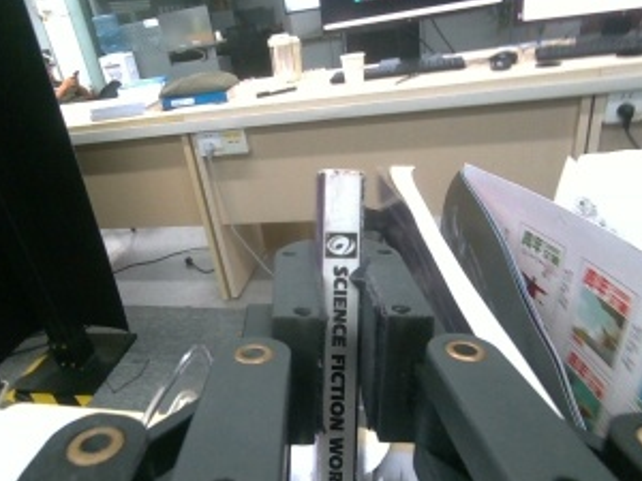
How much distance separates the camera from pixel column 31, row 456? Report lengths in metres.
0.42 meters.
Find the distance between pixel column 37, row 184 and the camera. Report lengths in metres.
1.24 meters.
Tell me the distance between the camera and pixel column 58, row 202. Report lengths in metres.
1.27 meters.
Compute the depth of pixel column 41, row 172 in camera coordinates. Report lengths in metres.
1.23 meters.
Work out how far pixel column 253, row 366 is from the camera's viewpoint. Report lengths in metres.
0.07 meters.
Tell me how far into the scene pixel column 249, row 37 sits, measured from the camera. Report lengths in metres.
4.76 meters.
Estimate the distance between the camera and pixel column 300, row 135. Report lengths in metres.
1.48 meters.
How far from pixel column 300, row 135 is pixel column 58, row 202? Report lengths in metres.
0.74 meters.
